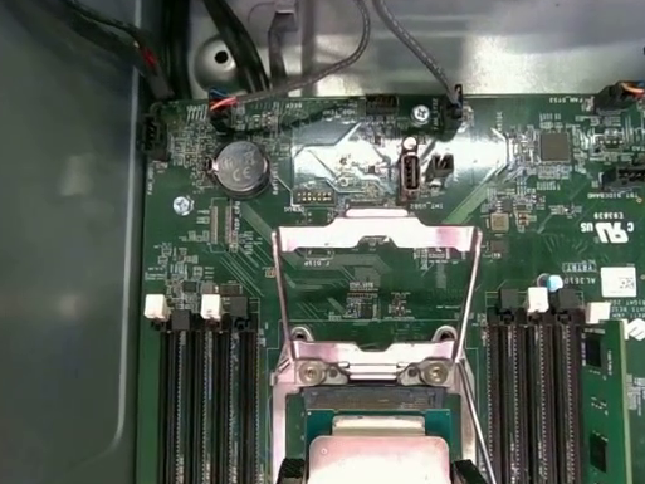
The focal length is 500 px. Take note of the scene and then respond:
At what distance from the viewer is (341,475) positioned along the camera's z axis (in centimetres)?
13.8

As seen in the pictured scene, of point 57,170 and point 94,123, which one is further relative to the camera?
point 94,123

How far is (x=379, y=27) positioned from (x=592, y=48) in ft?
0.304

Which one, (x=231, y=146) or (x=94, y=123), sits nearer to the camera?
(x=94, y=123)

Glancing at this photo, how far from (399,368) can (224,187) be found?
3.80 inches

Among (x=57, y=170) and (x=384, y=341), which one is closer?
(x=57, y=170)

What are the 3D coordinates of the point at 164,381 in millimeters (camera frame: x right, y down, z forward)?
(-60, 53, 189)

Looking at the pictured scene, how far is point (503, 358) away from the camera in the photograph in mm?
181

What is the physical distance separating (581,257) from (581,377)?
0.150 feet

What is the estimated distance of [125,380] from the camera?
0.188 m

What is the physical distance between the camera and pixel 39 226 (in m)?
0.144

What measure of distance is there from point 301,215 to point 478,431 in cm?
10.6

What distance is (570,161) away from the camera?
7.58 inches

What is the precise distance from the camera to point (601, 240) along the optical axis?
0.614 ft

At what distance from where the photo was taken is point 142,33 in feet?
0.615

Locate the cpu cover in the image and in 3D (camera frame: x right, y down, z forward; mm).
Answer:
(376,223), at (15, -5, 141)

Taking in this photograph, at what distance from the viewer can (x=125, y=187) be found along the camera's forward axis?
19.6 cm

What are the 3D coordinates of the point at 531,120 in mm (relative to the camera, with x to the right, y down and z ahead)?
(83, -49, 196)
